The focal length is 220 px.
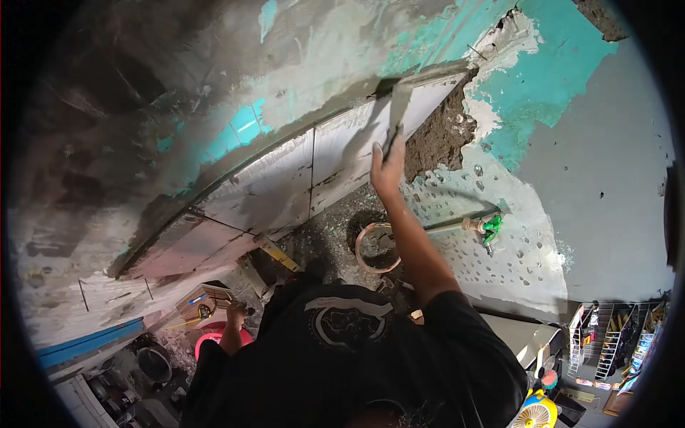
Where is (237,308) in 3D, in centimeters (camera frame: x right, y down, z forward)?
(-31.8, 27.5, 56.0)

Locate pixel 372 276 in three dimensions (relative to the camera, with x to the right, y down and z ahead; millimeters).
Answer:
(184, 389, 1375)

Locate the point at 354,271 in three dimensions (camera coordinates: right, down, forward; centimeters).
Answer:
(6.4, 34.6, 136.9)

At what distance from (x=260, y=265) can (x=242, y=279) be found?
0.816ft

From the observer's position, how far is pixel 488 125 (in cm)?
52.0

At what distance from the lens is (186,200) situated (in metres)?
0.280

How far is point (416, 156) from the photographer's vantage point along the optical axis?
0.951m

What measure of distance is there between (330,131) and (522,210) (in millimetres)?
666

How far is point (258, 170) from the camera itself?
1.162ft

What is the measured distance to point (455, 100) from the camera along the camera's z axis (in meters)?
0.574

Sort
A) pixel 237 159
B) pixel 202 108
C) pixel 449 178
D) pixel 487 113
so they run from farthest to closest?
1. pixel 449 178
2. pixel 487 113
3. pixel 237 159
4. pixel 202 108

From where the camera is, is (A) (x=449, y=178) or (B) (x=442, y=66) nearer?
(B) (x=442, y=66)

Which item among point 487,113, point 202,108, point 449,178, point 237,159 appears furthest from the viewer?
point 449,178

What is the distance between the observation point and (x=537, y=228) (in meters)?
0.525

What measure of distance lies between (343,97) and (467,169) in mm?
591

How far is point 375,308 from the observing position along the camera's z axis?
1.065ft

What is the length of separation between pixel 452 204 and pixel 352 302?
78.1 centimetres

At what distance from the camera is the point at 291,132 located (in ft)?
1.094

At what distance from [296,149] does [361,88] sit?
15.9 cm

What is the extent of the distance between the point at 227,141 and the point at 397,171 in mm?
320

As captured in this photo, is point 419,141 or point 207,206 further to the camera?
point 419,141

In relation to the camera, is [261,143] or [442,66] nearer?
[261,143]

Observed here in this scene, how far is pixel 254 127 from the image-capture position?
261 mm
